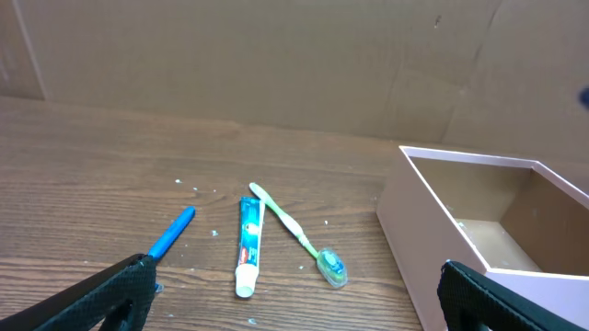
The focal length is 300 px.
(1) So how far away from us is the surface at (x=68, y=294) in this picture? (in centimeters) Answer in a sentence.
Solution: It's 6.5 centimeters away.
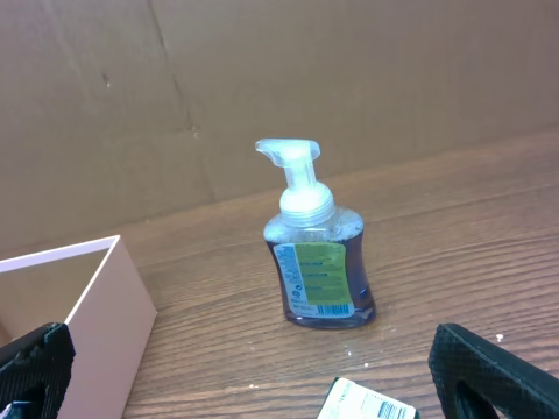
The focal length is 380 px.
(2) So how far away from us is the surface at (x=376, y=310) in this picture? (in centimeters) Answer in a sentence.
Solution: It's 34.8 centimeters away.
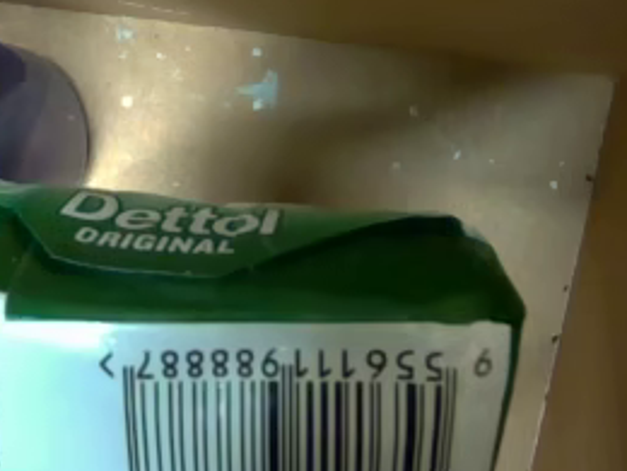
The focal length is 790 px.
(3) So how far away from us is the surface at (x=526, y=189) in this picture? (in centimeters) Answer in a sentence.
Solution: It's 15.9 centimeters away.
